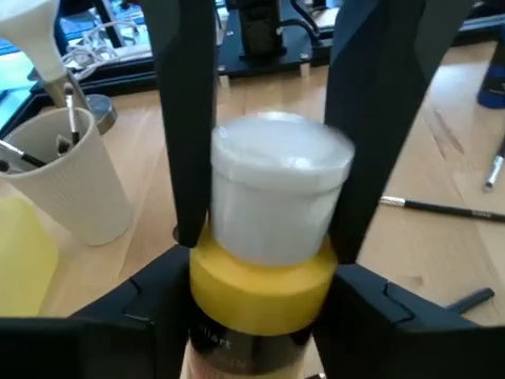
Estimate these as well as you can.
Wrist-cam up/down from the tool axis toward the white cap at (280, 180): up
the white cap at (280, 180) offset from gripper (L/R): right: 0.001 m
